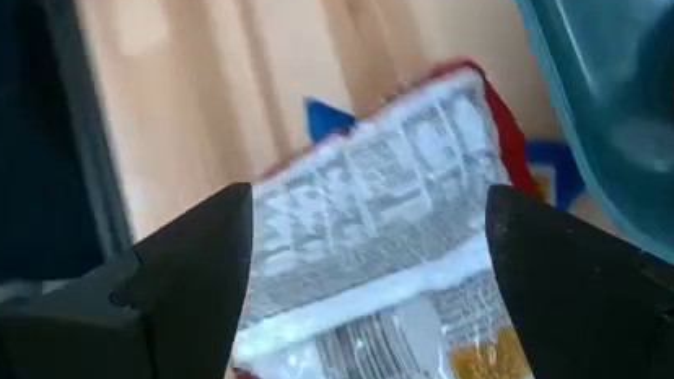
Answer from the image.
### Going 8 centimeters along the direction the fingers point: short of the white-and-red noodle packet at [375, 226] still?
no

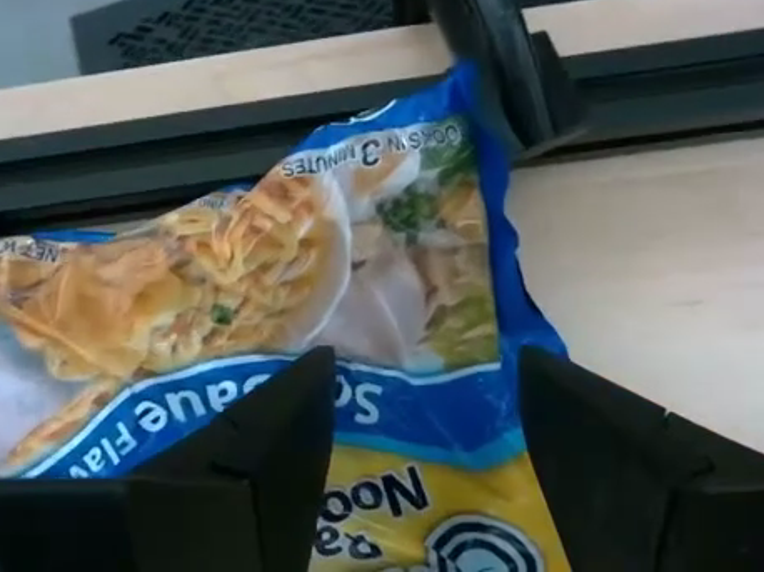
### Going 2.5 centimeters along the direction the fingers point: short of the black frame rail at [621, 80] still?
yes

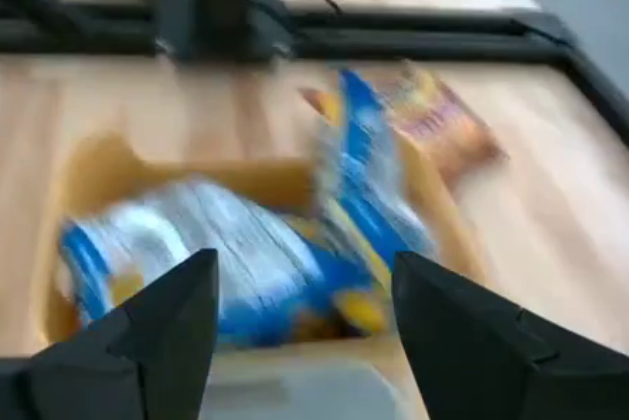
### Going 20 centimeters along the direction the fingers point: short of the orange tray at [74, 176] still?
no

